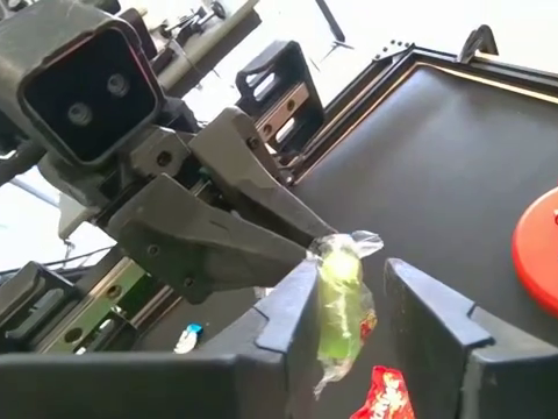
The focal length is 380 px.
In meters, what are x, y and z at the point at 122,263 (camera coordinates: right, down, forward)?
(-0.065, 0.023, 0.166)

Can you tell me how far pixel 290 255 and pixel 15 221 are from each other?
11.996 feet

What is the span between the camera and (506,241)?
38.2cm

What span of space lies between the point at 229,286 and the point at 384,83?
1.892 ft

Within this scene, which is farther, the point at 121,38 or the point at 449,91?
the point at 449,91

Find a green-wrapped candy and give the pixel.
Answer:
(338, 305)

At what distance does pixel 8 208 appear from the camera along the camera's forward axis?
317.7cm

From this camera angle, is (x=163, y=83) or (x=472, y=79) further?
(x=163, y=83)

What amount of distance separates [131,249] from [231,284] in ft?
0.140

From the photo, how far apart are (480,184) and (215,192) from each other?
0.382 meters

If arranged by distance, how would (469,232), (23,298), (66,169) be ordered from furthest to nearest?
(469,232) > (66,169) > (23,298)

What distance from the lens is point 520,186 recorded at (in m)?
0.406

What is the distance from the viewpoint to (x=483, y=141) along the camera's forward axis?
1.539 ft

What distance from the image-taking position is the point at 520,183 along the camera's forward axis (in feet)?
1.336

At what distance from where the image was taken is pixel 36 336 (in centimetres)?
15.1

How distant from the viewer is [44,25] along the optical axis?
0.477 ft

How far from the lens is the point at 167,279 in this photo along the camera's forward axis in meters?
0.156

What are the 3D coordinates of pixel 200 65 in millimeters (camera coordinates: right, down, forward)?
(-188, -351, 947)
